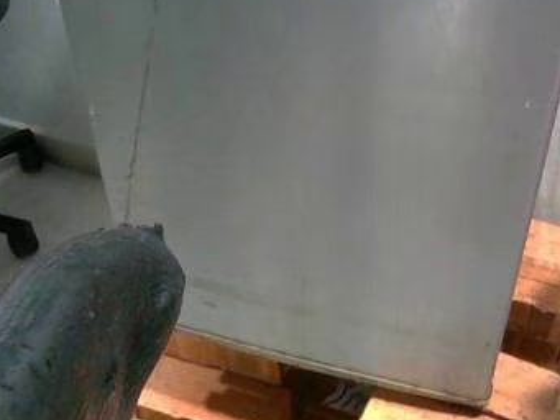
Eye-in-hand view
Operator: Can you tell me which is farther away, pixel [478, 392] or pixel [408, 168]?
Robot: pixel [478, 392]
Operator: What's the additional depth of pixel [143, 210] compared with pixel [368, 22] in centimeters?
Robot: 22.4 centimetres
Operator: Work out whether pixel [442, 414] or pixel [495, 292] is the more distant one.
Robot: pixel [442, 414]
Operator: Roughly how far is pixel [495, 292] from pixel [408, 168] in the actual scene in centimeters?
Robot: 16.6 centimetres
